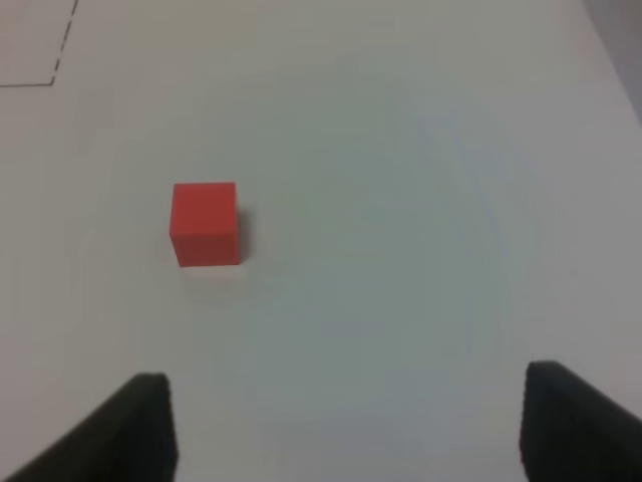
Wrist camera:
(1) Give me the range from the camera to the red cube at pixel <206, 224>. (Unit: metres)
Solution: 0.381
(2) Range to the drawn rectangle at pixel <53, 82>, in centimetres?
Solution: 51.7
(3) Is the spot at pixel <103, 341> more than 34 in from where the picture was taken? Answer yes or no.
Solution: no
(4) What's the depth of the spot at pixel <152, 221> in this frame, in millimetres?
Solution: 429
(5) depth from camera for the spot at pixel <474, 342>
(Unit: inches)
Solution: 14.7
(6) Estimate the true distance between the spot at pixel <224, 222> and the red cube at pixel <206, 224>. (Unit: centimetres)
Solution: 1.1
